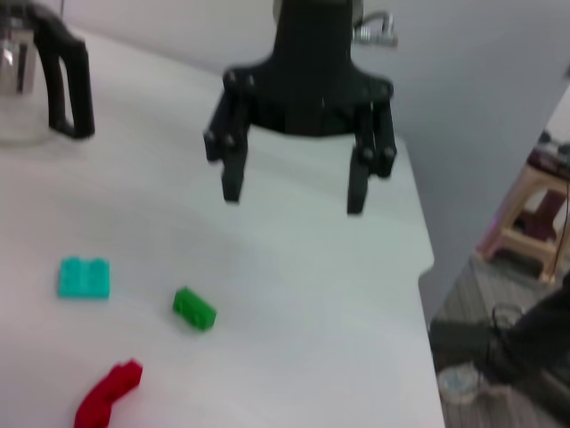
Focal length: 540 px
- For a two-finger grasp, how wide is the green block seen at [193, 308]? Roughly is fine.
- 2 centimetres.
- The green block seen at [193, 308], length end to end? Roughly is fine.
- 3 centimetres.
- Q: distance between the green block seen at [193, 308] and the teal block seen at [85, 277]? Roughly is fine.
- 7 centimetres.
